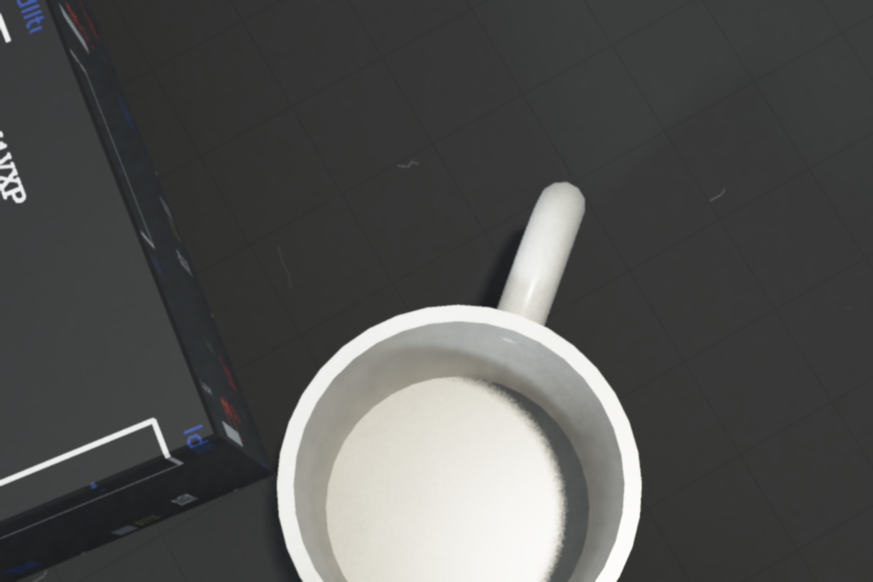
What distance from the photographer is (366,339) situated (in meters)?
0.31

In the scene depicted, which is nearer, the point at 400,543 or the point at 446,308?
the point at 446,308

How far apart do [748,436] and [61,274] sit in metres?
0.17

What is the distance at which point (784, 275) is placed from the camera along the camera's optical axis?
39.6 cm

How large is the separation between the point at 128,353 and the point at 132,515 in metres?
0.07

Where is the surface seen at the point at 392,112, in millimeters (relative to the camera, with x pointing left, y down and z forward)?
(11, -44, 405)

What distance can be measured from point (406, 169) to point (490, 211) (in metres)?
0.02

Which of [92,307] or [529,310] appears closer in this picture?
[92,307]

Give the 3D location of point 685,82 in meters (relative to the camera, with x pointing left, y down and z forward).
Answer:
(-0.062, -0.052, 0.405)

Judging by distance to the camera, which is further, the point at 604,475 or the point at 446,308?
the point at 604,475

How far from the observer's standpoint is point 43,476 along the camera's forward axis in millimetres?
294

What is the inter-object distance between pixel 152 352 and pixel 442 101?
133mm

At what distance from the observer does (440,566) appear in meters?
0.38

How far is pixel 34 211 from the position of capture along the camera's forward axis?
30.3cm

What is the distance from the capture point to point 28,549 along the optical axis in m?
0.34

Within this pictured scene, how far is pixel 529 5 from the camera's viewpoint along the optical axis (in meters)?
0.41

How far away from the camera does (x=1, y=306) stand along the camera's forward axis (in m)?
0.30
